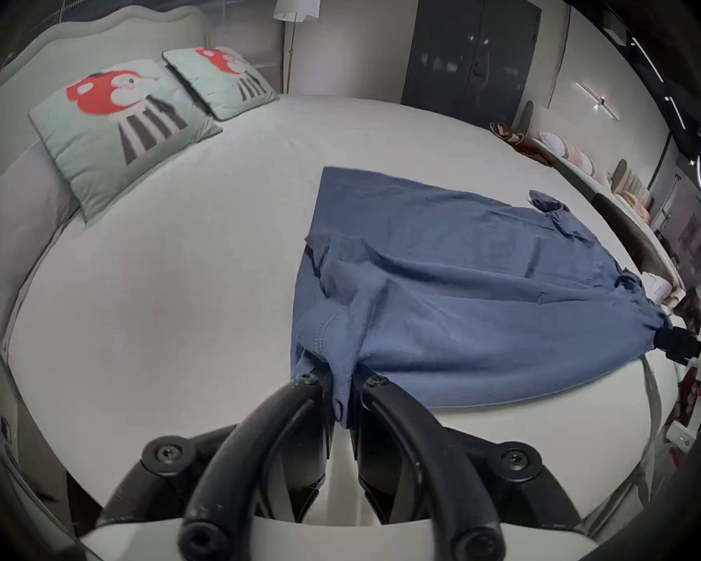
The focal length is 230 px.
What is the distance between pixel 301,221 and pixel 241,370, measured point to point in inches? Spell it out.
seven inches

How far does pixel 176,352 lie from the point of view of this shot in inches? Spell it out.
six inches

depth check: pixel 187,144 vs pixel 301,221, which is farther
pixel 187,144

How far into the scene is pixel 198,194, counting from the camera in inches? Spell it out.
eleven inches

Less than 50 inches from the camera: is that where pixel 293,114 is? Reply YES or NO.
YES

Tell me the depth offset from pixel 241,370 to pixel 372,235. In inches, please. Spell it out.
four inches

Based on this photo, what's the distance between pixel 187,144 and pixel 293,114 in inches? Spell it out.
fourteen inches

